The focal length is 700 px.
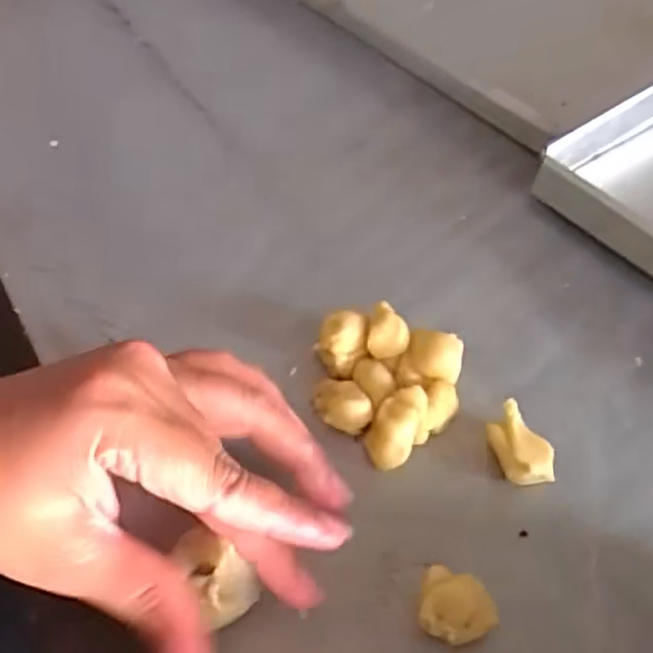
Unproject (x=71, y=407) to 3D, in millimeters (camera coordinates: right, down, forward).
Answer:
(-79, 25, 214)

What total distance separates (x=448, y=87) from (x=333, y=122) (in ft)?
0.25

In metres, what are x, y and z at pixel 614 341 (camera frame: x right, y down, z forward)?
(0.137, 0.007, 0.337)

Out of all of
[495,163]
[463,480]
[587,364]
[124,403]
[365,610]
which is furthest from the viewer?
[495,163]

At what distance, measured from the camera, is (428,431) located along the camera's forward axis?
0.30 metres

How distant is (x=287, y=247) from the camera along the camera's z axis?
14.97 inches

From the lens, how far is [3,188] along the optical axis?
0.41 meters

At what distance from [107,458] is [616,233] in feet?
0.89

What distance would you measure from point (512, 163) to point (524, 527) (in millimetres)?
233

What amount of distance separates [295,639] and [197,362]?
0.11m

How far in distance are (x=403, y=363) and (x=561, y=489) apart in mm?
83

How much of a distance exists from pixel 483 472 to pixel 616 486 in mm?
54

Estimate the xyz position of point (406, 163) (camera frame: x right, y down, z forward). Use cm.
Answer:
(4.7, -9.6, 41.7)

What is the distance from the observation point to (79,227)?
385mm

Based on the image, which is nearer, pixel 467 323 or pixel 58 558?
pixel 58 558

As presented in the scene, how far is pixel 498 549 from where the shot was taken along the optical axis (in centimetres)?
27.4

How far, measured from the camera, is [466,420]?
30.8cm

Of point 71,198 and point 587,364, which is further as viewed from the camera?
point 71,198

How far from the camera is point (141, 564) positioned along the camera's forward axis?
0.23 meters

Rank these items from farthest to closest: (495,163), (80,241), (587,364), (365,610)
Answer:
(495,163), (80,241), (587,364), (365,610)

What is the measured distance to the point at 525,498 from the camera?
286 mm

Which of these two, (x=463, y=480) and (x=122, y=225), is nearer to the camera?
(x=463, y=480)

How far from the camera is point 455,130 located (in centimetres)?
43.3
